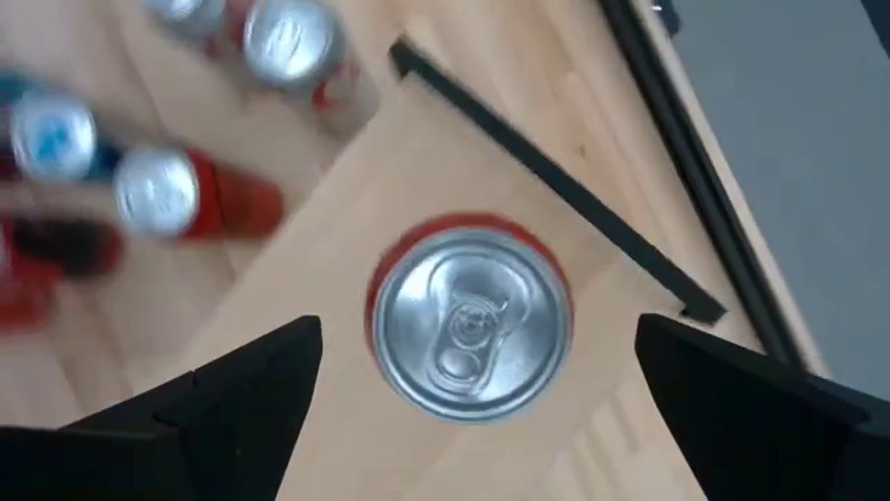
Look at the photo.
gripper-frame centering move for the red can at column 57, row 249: left: 302 mm; down: 61 mm
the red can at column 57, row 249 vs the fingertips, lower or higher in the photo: higher
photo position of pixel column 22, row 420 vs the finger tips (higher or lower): lower
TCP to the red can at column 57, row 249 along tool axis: 222 mm
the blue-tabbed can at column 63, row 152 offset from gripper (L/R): left: 238 mm
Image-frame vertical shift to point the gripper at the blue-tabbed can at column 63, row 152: up
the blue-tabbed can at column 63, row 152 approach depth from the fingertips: 176 mm
